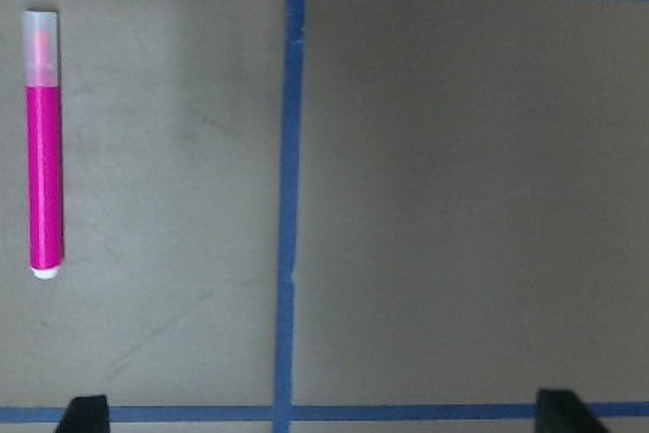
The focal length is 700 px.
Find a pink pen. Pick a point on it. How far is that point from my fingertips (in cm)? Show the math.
Where the fingertips would meet: at (317, 407), depth ~ 16.0 cm
Pink pen: at (44, 139), depth ~ 34.6 cm
Ahead = object depth - fingertip depth = 34.6 - 16.0 = 18.6 cm
Right of the fingertips ~ -12.1 cm
Down from the fingertips ~ -6.7 cm
Distance = sqrt(ahead**2 + right**2 + down**2) = sqrt(18.6**2 + (-12.1)**2 + (-6.7)**2) = 23.2 cm
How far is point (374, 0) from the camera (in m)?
0.350
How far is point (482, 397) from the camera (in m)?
0.403
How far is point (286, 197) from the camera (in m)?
0.369
